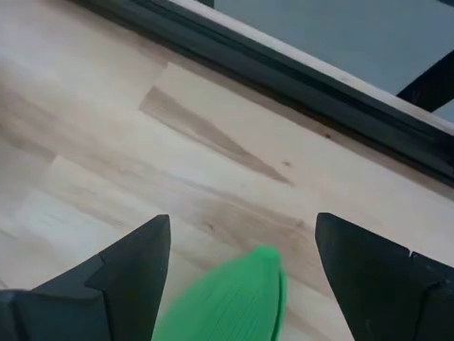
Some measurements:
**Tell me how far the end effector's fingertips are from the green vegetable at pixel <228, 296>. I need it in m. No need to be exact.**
0.04

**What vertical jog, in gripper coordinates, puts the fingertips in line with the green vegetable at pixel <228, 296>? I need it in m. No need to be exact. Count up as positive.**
-0.04

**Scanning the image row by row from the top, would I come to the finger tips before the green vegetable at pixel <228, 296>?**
yes

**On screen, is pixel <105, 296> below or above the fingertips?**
below

